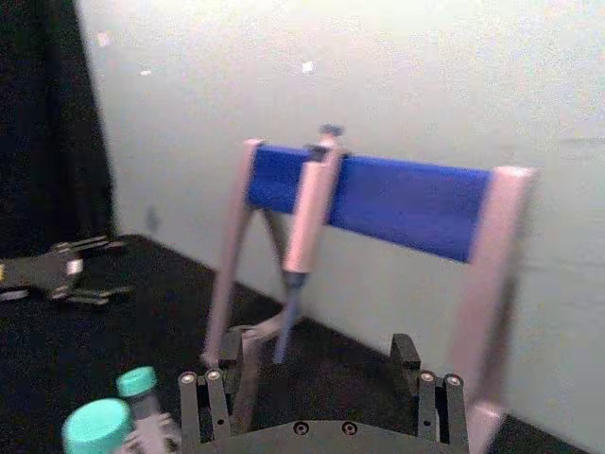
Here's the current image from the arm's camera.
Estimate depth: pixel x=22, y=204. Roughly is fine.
approximately 35 inches
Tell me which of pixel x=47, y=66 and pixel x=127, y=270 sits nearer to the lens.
pixel x=127, y=270
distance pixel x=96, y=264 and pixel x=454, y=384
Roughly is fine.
approximately 31 inches
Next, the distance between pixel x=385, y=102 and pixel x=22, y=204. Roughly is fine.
approximately 35 inches
